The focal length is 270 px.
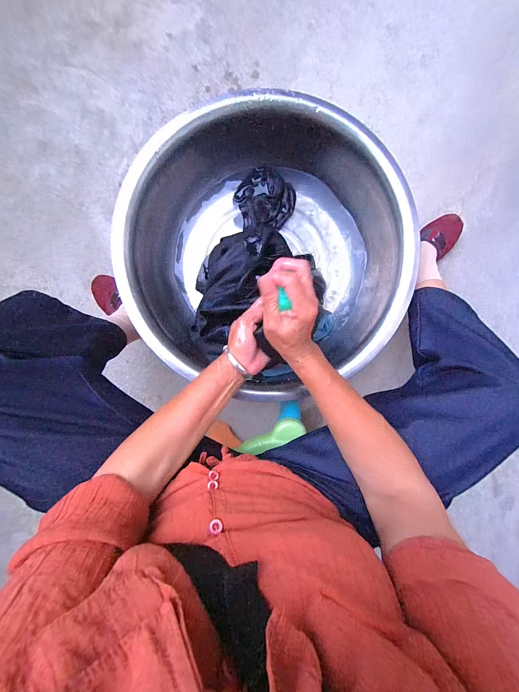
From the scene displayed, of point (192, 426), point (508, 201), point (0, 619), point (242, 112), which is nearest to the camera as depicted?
point (0, 619)

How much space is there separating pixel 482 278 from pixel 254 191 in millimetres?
606

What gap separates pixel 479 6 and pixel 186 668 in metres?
1.267

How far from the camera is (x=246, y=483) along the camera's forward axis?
0.997 ft

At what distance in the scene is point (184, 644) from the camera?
127 mm

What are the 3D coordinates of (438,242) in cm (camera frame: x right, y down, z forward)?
(39.8, -23.0, 59.3)

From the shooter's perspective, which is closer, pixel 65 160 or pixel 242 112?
pixel 242 112

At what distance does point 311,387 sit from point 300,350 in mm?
53

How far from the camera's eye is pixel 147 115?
67.7 cm

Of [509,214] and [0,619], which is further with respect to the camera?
[509,214]

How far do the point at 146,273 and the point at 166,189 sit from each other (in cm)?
17.3

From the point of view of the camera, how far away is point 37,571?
18.9cm

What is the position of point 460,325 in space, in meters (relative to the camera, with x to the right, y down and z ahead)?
(0.344, -0.035, 0.457)

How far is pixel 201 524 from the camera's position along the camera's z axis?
250 millimetres

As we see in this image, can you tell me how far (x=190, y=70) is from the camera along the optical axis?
674mm

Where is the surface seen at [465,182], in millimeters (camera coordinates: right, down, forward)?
(520, -411, 671)

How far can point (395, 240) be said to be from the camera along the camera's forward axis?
524mm

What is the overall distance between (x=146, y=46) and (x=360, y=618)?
1.124 m

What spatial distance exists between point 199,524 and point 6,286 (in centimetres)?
83.2

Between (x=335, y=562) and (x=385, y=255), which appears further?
(x=385, y=255)

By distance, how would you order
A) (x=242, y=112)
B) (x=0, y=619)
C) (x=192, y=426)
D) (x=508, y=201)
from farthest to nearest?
(x=508, y=201) > (x=242, y=112) > (x=192, y=426) > (x=0, y=619)

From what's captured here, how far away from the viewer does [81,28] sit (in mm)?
706

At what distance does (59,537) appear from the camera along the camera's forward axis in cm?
21.5
